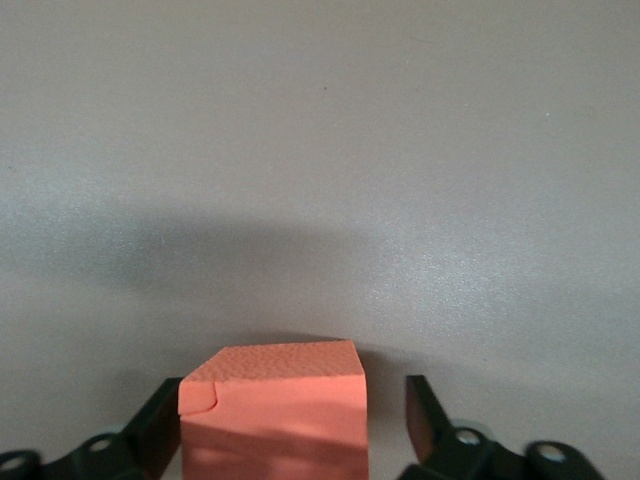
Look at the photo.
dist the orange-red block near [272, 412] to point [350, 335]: 6.7 cm
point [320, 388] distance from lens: 12.0 cm
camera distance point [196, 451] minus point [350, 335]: -6.0 cm
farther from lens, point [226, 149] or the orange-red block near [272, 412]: point [226, 149]
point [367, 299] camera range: 18.0 cm
